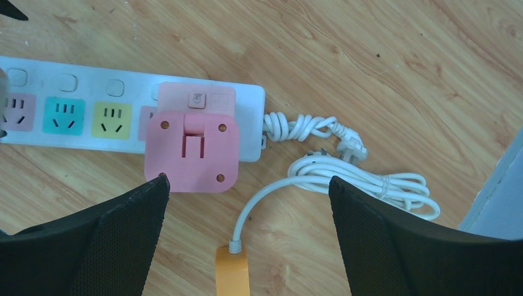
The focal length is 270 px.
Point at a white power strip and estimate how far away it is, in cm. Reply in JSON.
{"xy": [44, 81], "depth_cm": 24.0}
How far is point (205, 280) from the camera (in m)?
0.286
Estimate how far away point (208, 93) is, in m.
0.204
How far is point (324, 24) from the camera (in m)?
0.314
